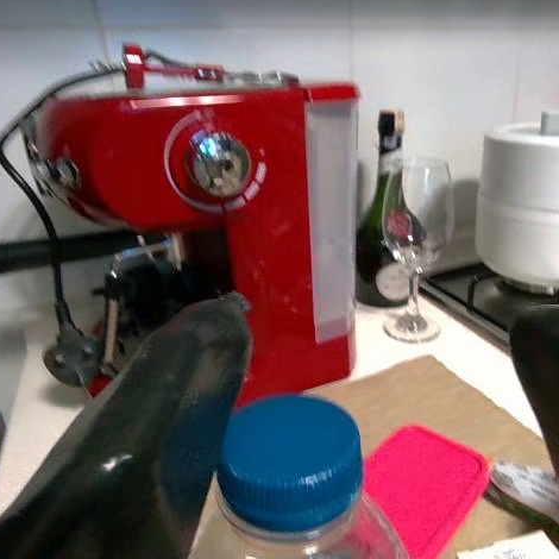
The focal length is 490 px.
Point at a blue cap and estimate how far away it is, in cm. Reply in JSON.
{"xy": [290, 469], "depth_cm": 8.5}
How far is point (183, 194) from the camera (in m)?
0.35
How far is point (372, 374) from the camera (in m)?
0.48
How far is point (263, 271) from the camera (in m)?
0.40
